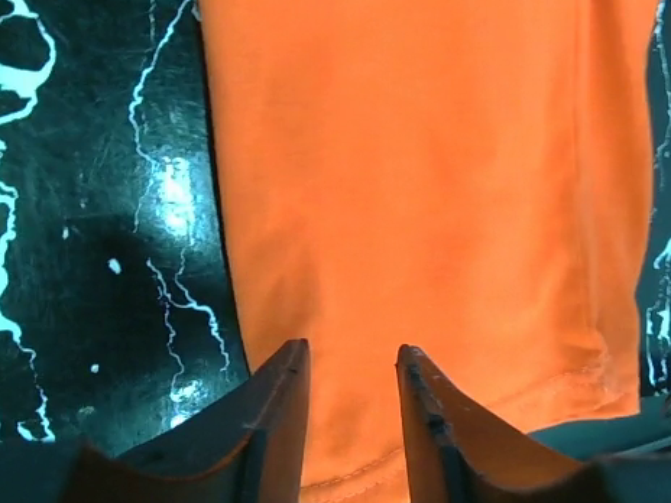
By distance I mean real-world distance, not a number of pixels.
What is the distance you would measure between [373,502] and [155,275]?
0.329 feet

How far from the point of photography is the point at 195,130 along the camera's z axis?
6.56 inches

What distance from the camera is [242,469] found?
0.08 meters

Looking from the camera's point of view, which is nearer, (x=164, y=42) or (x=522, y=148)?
(x=164, y=42)

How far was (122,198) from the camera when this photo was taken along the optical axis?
0.16 metres

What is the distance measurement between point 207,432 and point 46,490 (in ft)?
0.17

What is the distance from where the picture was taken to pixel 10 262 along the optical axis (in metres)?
0.15

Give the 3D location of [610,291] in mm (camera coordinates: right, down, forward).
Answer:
(119, 17, 236)

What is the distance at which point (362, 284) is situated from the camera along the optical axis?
0.608ft

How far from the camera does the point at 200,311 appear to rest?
0.568 ft

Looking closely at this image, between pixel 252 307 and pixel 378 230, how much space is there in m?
0.05

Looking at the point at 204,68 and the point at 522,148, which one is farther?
the point at 522,148

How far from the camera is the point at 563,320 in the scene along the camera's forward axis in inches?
8.79

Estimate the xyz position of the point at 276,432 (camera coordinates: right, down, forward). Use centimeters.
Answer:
(-1.1, 3.3, 10.2)

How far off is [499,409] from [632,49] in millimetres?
153

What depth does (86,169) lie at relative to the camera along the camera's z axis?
0.510ft

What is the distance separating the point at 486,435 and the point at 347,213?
108 mm

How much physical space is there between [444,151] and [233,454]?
0.14 meters

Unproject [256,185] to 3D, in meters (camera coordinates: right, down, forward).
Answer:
(-0.023, -0.019, 0.170)

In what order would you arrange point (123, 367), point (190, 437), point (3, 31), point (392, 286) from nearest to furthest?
point (190, 437) < point (3, 31) < point (123, 367) < point (392, 286)

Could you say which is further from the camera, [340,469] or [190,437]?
[340,469]

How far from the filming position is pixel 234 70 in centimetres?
16.4

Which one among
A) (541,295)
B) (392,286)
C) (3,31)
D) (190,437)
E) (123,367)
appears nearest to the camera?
(190,437)
